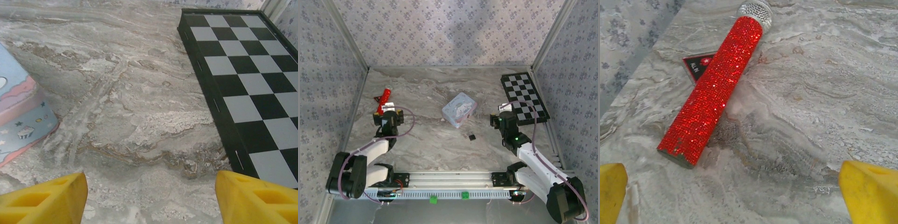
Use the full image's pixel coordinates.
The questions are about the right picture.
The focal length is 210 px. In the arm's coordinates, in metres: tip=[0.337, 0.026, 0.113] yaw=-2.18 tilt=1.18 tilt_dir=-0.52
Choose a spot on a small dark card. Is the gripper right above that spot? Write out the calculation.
Small dark card: at (697, 65)
Going straight down, the gripper lands at: (758, 219)
Gap right in the image ≈ -0.064 m
Gap up in the image ≈ 0.182 m
Image right, in the arm's axes = (cos(yaw), sin(yaw)) = (cos(-2.18), sin(-2.18)) = (-0.572, -0.820)
Image up, in the arm's axes = (-sin(yaw), cos(yaw)) = (0.820, -0.572)
Move = gap right · image right + gap up · image up = -0.064 · (-0.572, -0.820) + 0.182 · (0.820, -0.572) = (0.186, -0.052) m
Goal = tip + move = (0.337, 0.026) + (0.186, -0.052) = (0.523, -0.026) m
Distance to move = √(0.186² + (-0.052)²) = 0.193 m
Lined up (within 0.02 m)? 0.193 ≥ 0.02, so no
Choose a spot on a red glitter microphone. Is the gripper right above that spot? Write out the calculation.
Red glitter microphone: at (715, 86)
Going straight down, the gripper lands at: (758, 219)
Gap right in the image ≈ -0.029 m
Gap up in the image ≈ 0.111 m
Image right, in the arm's axes = (cos(yaw), sin(yaw)) = (cos(-2.18), sin(-2.18)) = (-0.572, -0.820)
Image up, in the arm's axes = (-sin(yaw), cos(yaw)) = (0.820, -0.572)
Move = gap right · image right + gap up · image up = -0.029 · (-0.572, -0.820) + 0.111 · (0.820, -0.572) = (0.108, -0.040) m
Goal = tip + move = (0.337, 0.026) + (0.108, -0.040) = (0.445, -0.014) m
Distance to move = √(0.108² + (-0.040)²) = 0.115 m
Lined up (within 0.02 m)? 0.115 ≥ 0.02, so no
